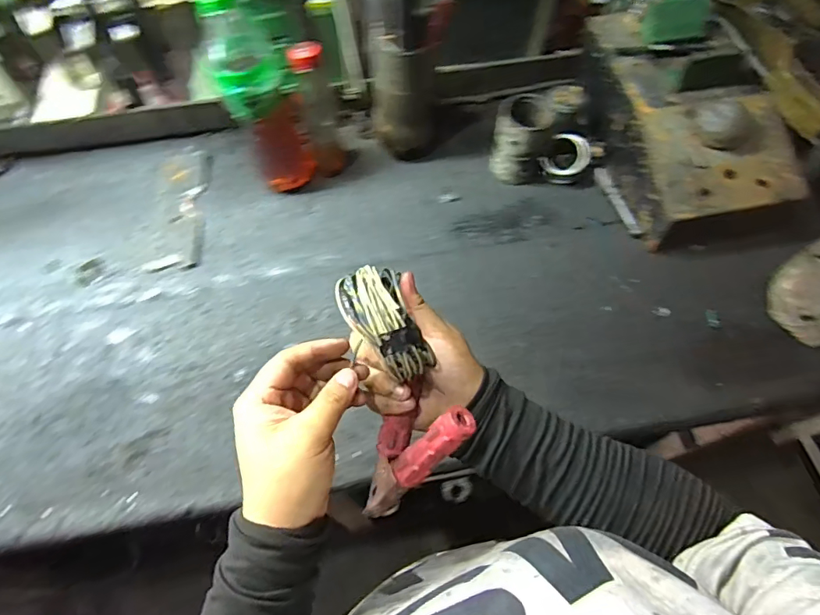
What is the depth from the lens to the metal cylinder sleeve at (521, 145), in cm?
69.5
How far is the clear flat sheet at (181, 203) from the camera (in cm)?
72.1
